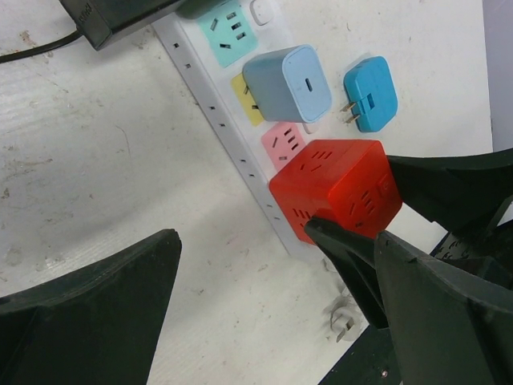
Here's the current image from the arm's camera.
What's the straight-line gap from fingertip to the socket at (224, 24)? It measures 14.0 cm.
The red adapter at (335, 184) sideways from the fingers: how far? About 3.3 cm to the right.
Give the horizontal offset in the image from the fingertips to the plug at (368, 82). Looks like 8.0 cm to the right.
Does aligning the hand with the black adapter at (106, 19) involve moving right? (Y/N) N
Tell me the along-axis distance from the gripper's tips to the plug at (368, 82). I'd say 21.3 cm.
